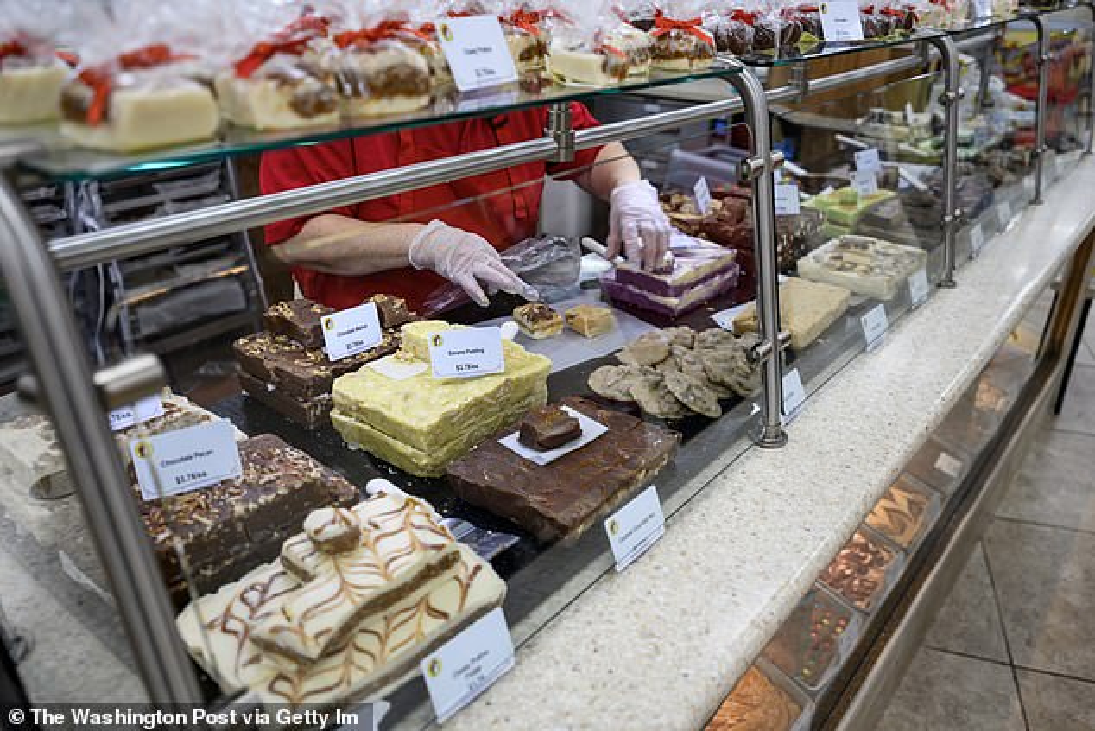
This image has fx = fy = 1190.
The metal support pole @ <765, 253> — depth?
53.7 in
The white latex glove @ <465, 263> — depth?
57.4 in
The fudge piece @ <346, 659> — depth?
40.0 in
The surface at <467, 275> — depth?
57.7 in
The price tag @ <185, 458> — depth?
42.5 in
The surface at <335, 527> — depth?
41.0 in
